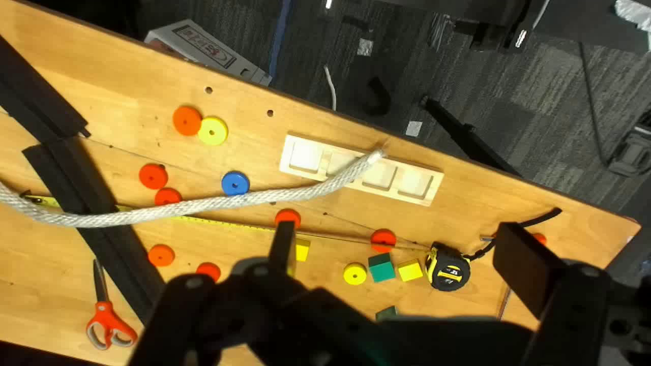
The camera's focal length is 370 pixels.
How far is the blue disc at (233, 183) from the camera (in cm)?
52.1
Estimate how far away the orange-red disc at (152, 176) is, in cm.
51.5
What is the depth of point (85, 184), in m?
0.500
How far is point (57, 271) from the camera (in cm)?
60.2
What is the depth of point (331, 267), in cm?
58.8
